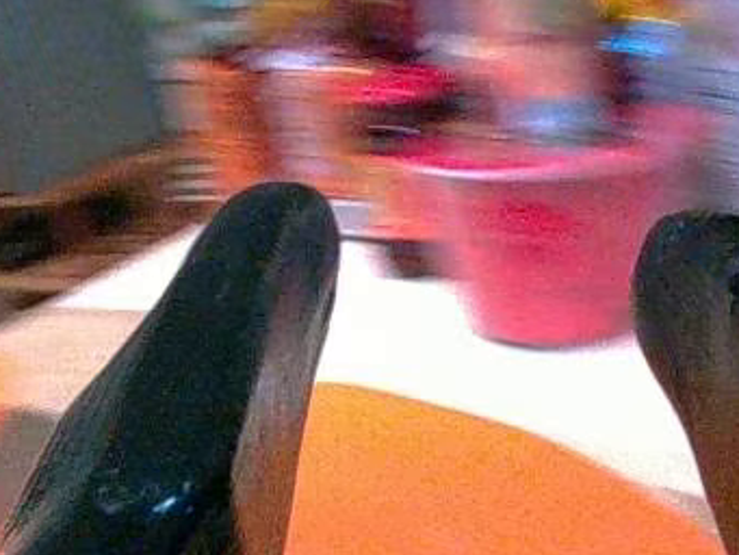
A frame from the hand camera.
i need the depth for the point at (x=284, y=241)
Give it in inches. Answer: 3.3 inches.
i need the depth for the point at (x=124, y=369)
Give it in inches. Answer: 2.7 inches.
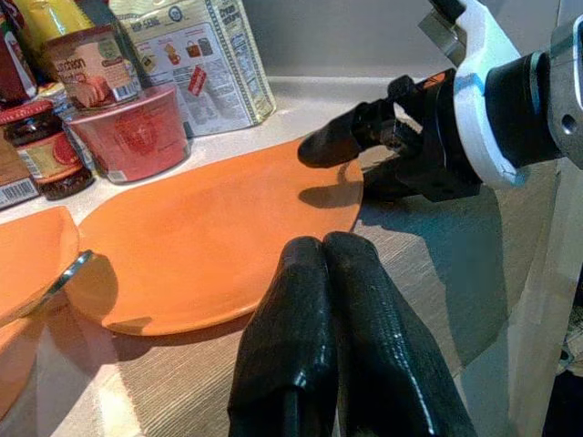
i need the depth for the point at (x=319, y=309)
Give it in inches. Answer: 2.6 inches.
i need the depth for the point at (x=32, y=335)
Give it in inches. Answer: 5.7 inches.
